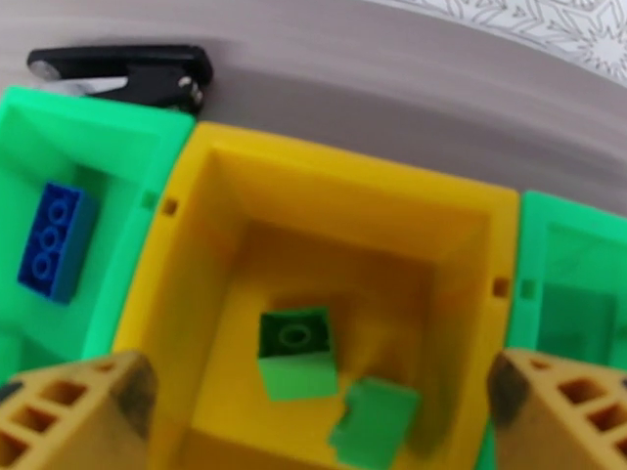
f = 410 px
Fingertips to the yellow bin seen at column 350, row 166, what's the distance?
About 7.1 centimeters.
